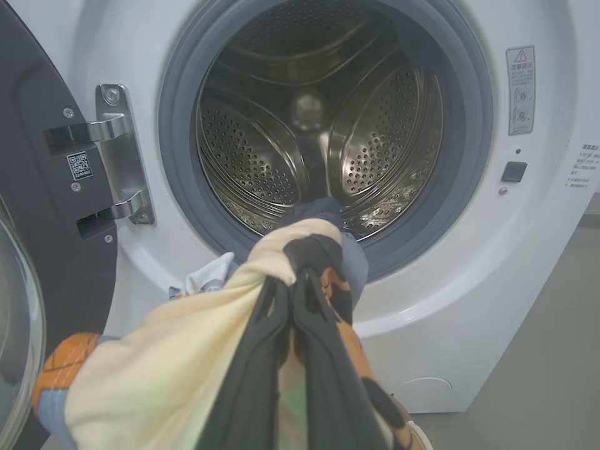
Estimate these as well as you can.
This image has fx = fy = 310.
1. Would you say the surface at (0,263) sits under 30 cm away from the camera?
yes
2. Of the surface at (69,76) and the surface at (169,270), which is a longer way from the camera?
For the surface at (69,76) versus the surface at (169,270), the deeper object is the surface at (169,270).
3. Need the closer of the surface at (502,292) and the surface at (5,214) to the camera.
When the surface at (502,292) and the surface at (5,214) are compared by distance to the camera, the closer is the surface at (5,214).
4. So how far is the surface at (4,217) from the surface at (69,76)?
Measured in 3D, the distance from the surface at (4,217) to the surface at (69,76) is 13.1 cm.
5. I'd like the distance from the camera to the surface at (474,54).
Relative to the camera, the surface at (474,54) sits at a depth of 26.1 cm.
6. Tell me if the surface at (4,217) is nearer to the camera than 9.7 cm.
no
7. dist the surface at (0,263) to the surface at (474,54)?
The real-world distance between the surface at (0,263) and the surface at (474,54) is approximately 39.6 cm.
